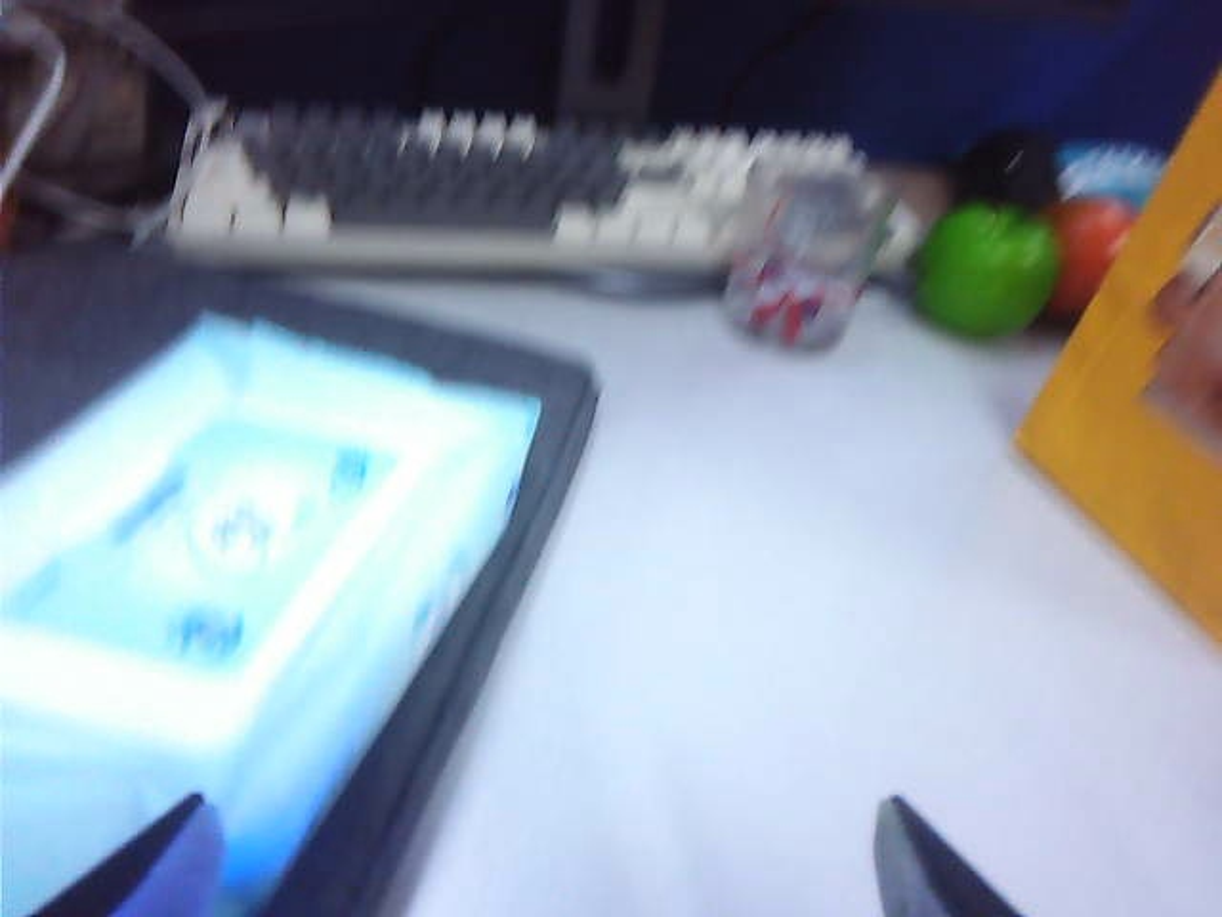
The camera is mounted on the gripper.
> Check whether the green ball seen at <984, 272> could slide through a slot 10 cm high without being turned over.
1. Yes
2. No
1
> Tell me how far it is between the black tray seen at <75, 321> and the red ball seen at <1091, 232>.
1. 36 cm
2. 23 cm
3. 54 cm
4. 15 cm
3
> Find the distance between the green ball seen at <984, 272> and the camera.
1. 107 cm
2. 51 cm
2
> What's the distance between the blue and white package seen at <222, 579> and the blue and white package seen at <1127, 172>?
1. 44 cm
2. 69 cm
2
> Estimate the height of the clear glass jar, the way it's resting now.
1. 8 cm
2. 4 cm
1
